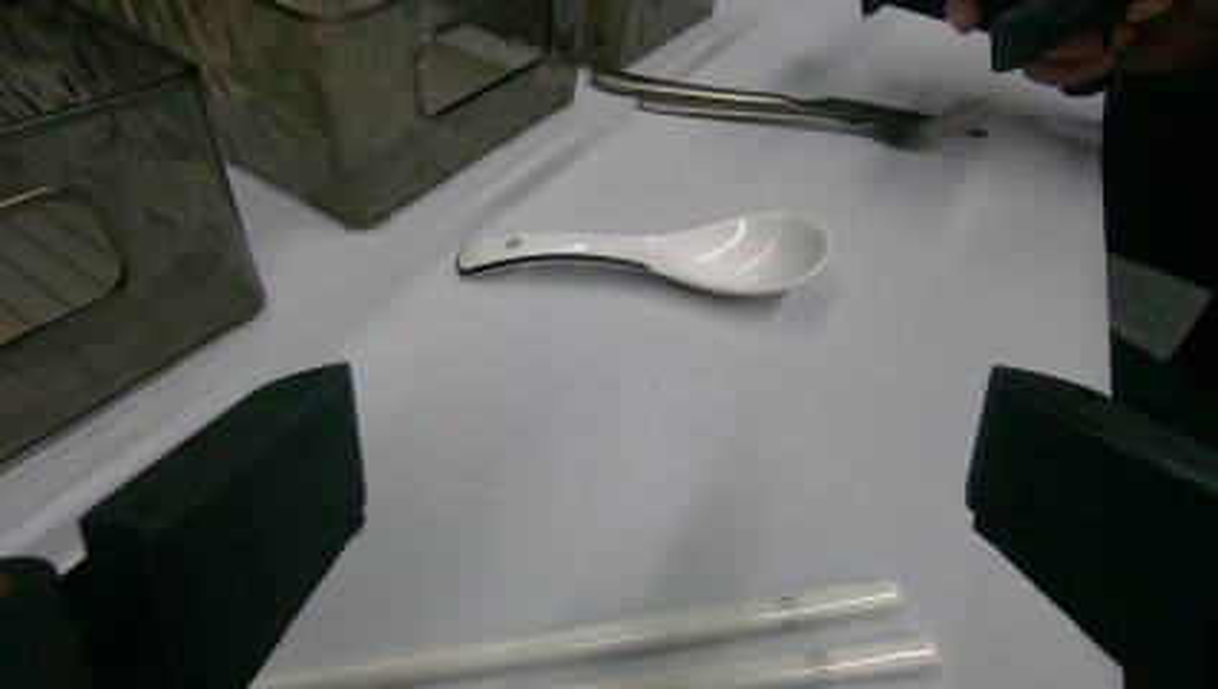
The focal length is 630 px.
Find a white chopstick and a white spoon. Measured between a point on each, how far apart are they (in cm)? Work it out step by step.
White chopstick: pixel (848, 601), depth ≈ 16.2 cm
White spoon: pixel (745, 256), depth ≈ 24.3 cm
Offset in the image plane ≈ 10.2 cm
Depth offset = 24.3 - 16.2 = 8.1 cm
Total distance = √(offset in the image plane² + depth offset²) = √(10.2² + 8.1²) = 13.0 cm
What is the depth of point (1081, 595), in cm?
7.1
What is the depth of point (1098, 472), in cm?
6.8
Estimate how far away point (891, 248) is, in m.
0.273
